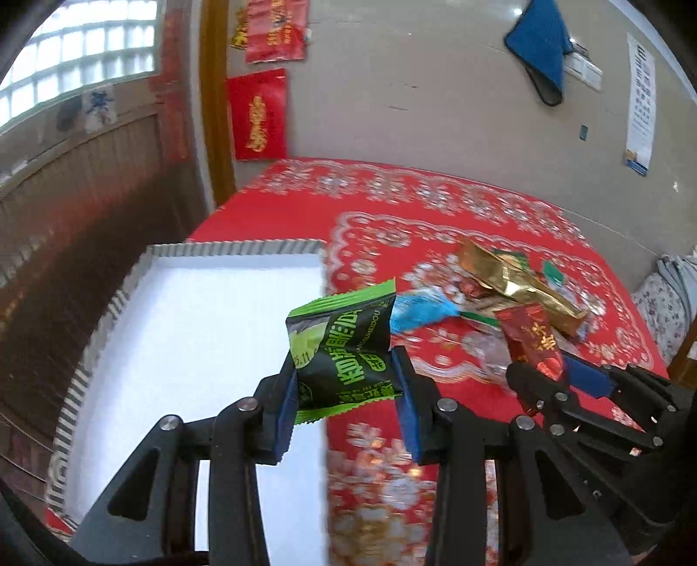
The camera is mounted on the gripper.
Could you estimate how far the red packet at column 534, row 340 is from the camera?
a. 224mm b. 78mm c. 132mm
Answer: c
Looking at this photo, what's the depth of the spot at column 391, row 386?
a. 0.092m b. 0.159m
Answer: a
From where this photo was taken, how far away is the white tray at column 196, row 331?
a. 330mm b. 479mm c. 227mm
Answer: c
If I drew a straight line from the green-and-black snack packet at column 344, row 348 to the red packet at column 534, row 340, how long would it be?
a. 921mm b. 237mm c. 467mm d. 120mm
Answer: d
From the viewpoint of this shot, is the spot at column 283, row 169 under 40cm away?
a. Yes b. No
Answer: b
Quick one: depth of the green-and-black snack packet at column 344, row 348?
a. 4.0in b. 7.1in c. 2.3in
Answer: a
